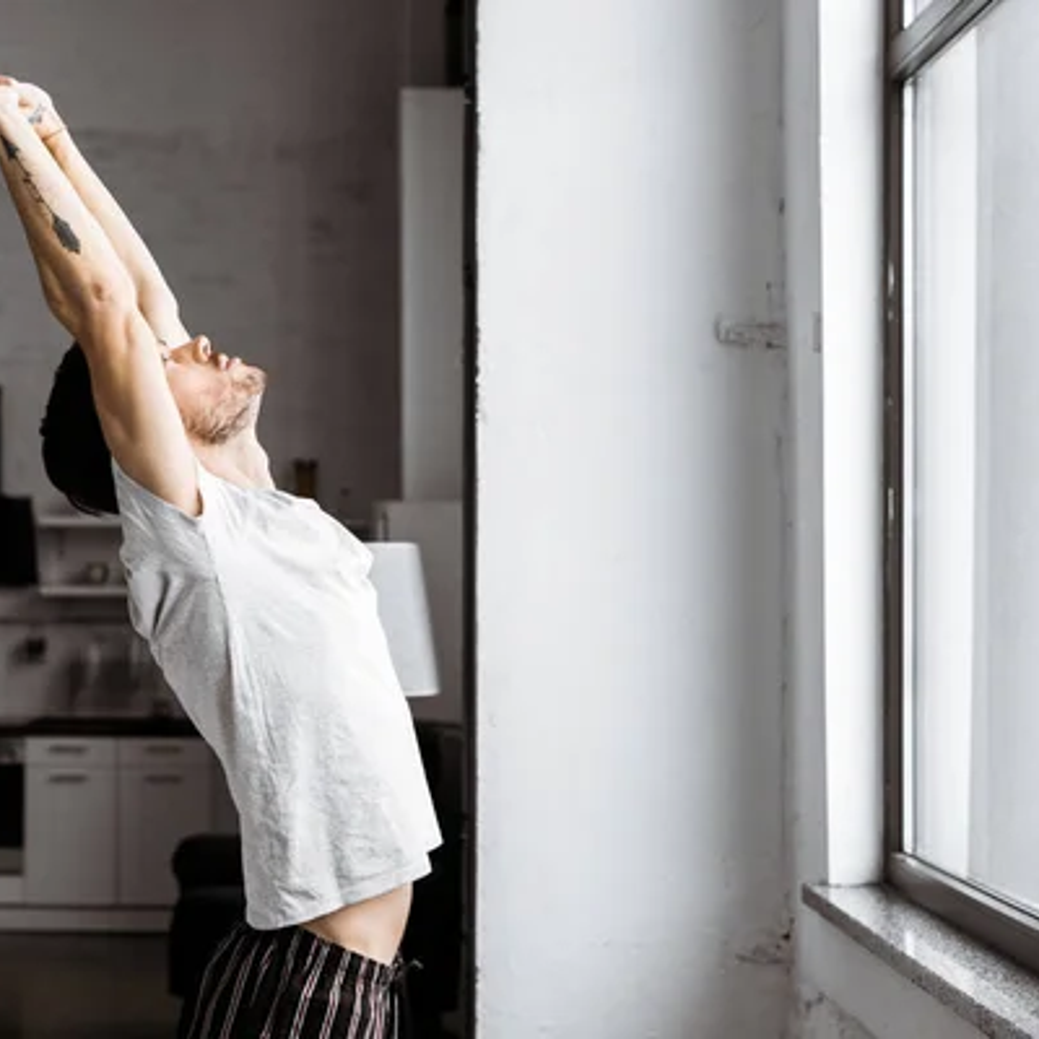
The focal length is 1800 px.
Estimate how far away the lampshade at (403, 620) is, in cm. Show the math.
Endpoints: (391, 542), (418, 697)
True span ≈ 31.8 cm
Span in pixels = sqrt((418 - 391)^2 + (697 - 542)^2) = 157 px
Distance from the camera = focal length * true span / span in pixels = 1800 * 31.8 / 157 = 364.6 cm
